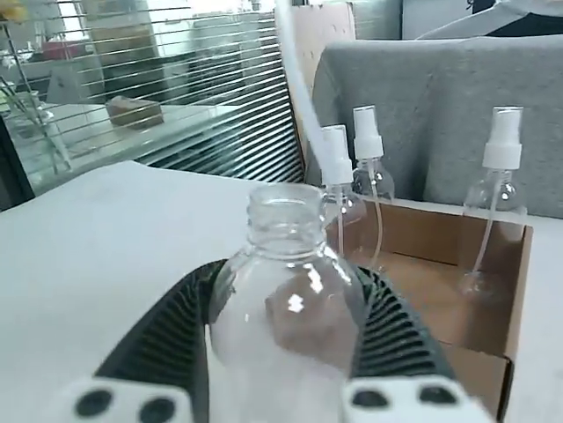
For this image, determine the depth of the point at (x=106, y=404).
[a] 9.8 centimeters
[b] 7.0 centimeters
[b] 7.0 centimeters
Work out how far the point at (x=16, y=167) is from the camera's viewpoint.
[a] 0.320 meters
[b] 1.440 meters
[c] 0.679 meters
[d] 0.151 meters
[c] 0.679 meters
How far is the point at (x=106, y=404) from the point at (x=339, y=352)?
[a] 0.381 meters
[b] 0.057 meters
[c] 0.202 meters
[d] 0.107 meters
[b] 0.057 meters
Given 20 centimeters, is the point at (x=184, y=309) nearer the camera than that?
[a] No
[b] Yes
[b] Yes
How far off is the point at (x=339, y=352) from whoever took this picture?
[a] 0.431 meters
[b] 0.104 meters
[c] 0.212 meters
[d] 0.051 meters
[b] 0.104 meters
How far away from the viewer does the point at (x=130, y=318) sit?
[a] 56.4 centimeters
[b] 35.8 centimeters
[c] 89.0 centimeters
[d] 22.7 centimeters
[b] 35.8 centimeters
